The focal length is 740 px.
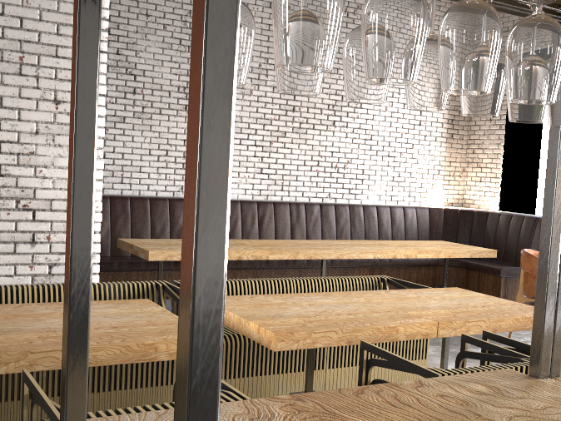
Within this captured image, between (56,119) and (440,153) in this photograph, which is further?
(440,153)

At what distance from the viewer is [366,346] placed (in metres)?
3.56

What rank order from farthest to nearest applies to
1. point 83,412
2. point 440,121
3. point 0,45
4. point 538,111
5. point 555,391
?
point 440,121, point 0,45, point 555,391, point 538,111, point 83,412

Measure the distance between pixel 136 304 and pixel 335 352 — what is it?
1609 mm

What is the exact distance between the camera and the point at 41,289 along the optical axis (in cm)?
470

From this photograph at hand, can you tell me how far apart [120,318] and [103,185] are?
16.6 ft

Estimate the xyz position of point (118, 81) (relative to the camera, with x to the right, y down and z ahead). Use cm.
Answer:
(-181, -144, 853)

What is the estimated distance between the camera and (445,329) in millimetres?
4005

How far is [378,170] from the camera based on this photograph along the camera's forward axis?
10253 mm

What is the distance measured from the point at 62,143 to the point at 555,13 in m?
3.69

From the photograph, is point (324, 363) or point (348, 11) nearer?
point (324, 363)

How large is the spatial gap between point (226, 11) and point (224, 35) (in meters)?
0.02

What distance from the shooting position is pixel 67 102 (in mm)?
4810

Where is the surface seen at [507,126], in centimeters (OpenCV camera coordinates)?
(321, -120, 1028)

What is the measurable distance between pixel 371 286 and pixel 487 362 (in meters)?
1.90

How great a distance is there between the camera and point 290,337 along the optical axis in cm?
355

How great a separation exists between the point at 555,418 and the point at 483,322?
2653 mm

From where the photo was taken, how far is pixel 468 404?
161cm

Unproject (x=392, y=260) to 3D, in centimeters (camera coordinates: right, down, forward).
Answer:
(141, 64, 923)

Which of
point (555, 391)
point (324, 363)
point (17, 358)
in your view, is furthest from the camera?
point (324, 363)

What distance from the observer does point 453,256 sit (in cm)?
814

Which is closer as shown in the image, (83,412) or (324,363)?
(83,412)

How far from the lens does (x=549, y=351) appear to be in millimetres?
1863
